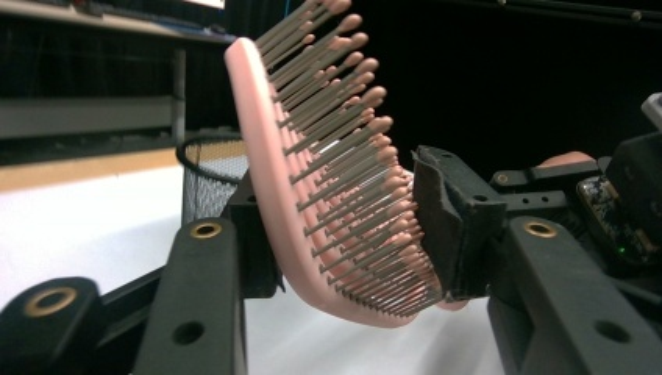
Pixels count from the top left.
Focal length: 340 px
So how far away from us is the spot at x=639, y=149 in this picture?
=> Looks like 15.5 centimetres.
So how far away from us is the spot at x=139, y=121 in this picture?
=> Looks like 164.6 centimetres.
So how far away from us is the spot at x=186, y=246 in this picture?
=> Looks like 7.4 centimetres.
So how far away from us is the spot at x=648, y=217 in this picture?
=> Looks like 15.4 centimetres.
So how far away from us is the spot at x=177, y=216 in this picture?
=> Looks like 32.8 centimetres.
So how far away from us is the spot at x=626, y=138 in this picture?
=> Looks like 90.9 centimetres.
